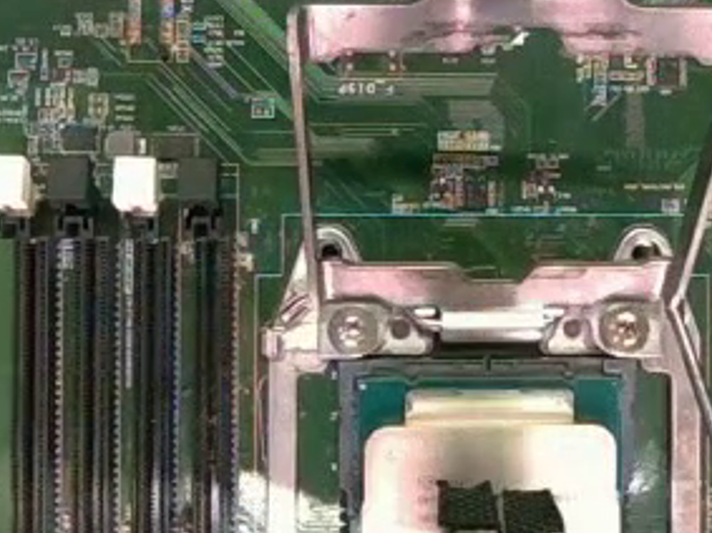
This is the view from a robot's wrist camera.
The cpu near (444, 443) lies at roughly 17 centimeters from the camera.
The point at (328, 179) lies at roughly 18 centimeters from the camera.
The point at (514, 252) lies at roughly 18 centimeters from the camera.
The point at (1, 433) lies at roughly 18 centimeters from the camera.
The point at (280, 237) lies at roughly 18 centimeters from the camera.
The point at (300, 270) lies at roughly 18 centimeters from the camera.
